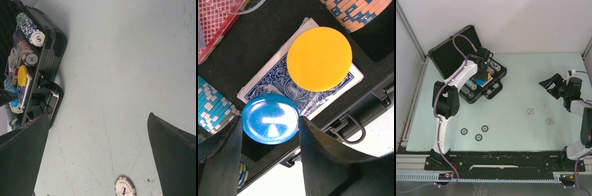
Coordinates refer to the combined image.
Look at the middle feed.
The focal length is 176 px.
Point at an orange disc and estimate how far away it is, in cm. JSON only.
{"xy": [319, 58], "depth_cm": 13.4}
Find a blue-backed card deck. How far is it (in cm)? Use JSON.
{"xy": [275, 78], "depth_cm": 14.9}
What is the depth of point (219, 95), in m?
0.164
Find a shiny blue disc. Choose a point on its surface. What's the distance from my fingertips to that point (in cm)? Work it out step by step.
Where the fingertips would meet: at (271, 119), depth ≈ 14.9 cm
Shiny blue disc: at (270, 118), depth ≈ 14.3 cm
Ahead = object depth − fingertip depth = 14.3 − 14.9 = -0.6 cm
Right of the fingertips ≈ 0.0 cm
Down from the fingertips ≈ -0.1 cm
Straight-line distance = √(ahead² + right² + down²) = √((-0.6)² + 0.0² + (-0.1)²) = 0.6 cm
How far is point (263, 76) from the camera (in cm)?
14.9
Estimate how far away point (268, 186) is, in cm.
28.3
